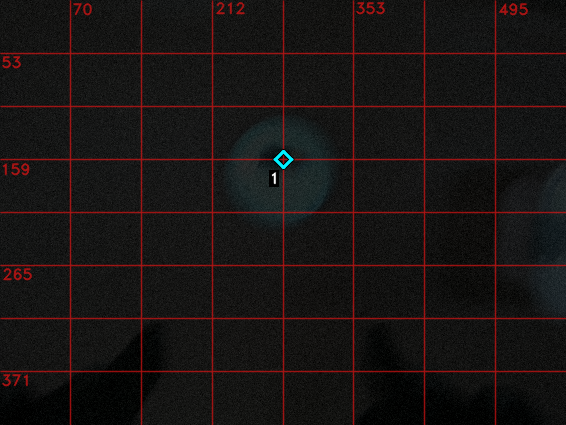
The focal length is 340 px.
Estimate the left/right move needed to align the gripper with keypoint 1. I'd say 0.2 inches to the right.
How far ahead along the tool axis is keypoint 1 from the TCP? About 17.0 inches along the axis.
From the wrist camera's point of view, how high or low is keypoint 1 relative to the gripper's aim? Should be 4.8 inches up.
